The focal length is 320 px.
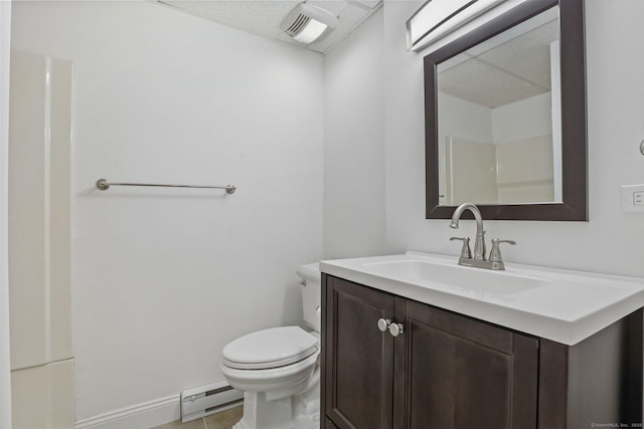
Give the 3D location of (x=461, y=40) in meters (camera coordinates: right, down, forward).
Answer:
(0.56, -0.70, 1.29)

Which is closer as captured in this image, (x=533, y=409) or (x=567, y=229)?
(x=533, y=409)

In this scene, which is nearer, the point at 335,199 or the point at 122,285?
the point at 122,285

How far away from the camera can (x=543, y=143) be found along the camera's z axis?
105 cm

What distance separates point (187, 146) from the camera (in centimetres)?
177

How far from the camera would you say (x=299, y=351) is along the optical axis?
1.52 metres

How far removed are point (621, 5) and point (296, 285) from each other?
191 cm

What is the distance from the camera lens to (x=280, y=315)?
2.06 meters

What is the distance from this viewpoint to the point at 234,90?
192 cm

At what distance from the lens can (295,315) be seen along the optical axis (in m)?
2.12

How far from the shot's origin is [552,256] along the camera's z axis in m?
1.02

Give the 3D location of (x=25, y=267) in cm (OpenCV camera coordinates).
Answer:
(-112, 20, 121)

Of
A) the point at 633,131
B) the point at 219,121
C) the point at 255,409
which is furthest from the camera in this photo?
the point at 219,121

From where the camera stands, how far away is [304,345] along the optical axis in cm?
157

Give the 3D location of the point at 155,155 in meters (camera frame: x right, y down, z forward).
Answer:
(-0.88, -0.31, 1.69)

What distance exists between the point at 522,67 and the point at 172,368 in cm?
210

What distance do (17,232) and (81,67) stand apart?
0.84m

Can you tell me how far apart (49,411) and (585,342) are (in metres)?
1.78

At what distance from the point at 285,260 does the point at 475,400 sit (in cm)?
150

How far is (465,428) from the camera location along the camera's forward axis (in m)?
0.73

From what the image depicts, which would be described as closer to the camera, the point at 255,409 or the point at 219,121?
the point at 255,409

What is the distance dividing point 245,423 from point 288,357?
1.51ft

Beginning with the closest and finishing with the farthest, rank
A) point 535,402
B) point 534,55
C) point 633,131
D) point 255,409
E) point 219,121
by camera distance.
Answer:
1. point 535,402
2. point 633,131
3. point 534,55
4. point 255,409
5. point 219,121
